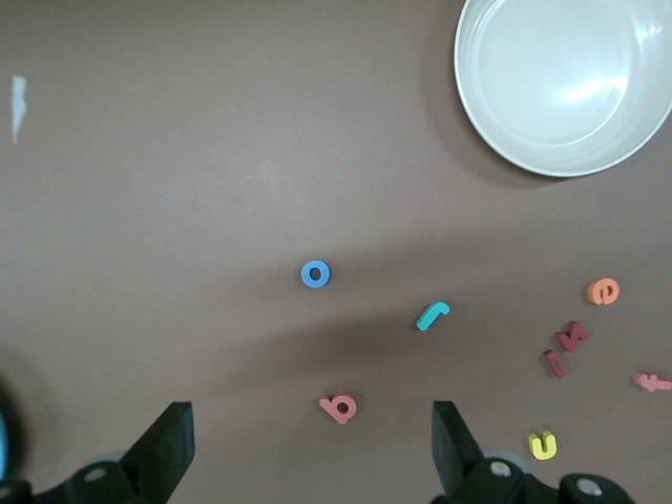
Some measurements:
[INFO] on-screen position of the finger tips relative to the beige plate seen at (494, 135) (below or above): below
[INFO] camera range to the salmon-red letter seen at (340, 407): 380 millimetres
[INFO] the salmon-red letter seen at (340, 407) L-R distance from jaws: 11 millimetres to the right
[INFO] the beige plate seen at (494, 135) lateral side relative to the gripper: right
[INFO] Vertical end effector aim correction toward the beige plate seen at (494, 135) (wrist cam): up
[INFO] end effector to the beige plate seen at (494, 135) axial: 195 millimetres
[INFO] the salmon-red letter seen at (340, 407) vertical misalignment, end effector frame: 98 millimetres down
